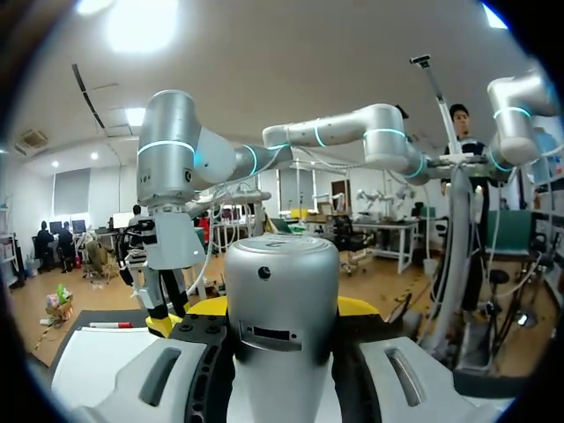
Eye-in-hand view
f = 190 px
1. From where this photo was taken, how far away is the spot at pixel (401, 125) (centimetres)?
Roughly 39.6 cm.
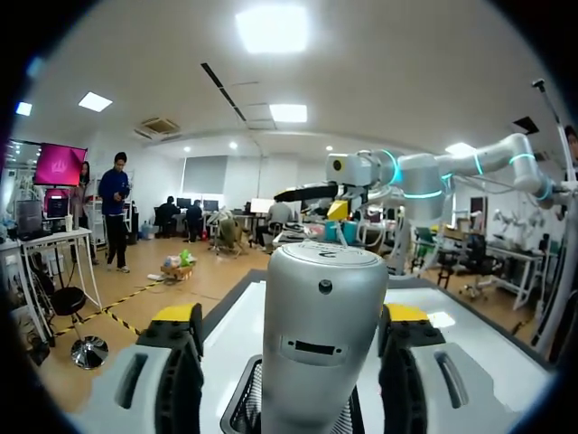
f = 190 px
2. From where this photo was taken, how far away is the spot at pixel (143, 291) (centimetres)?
Roughly 154.6 cm.
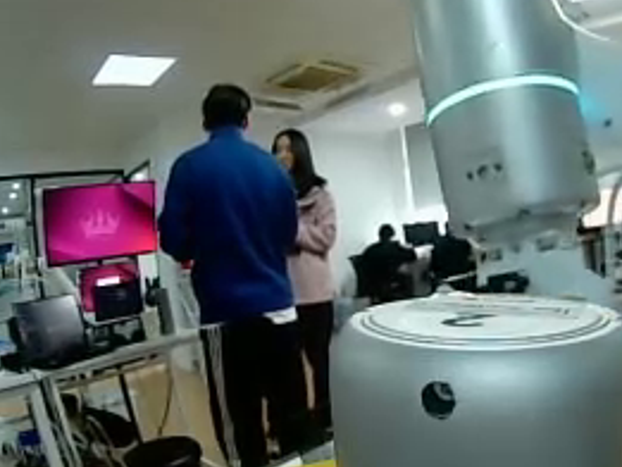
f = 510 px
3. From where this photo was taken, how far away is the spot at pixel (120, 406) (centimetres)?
Roughly 347.1 cm.
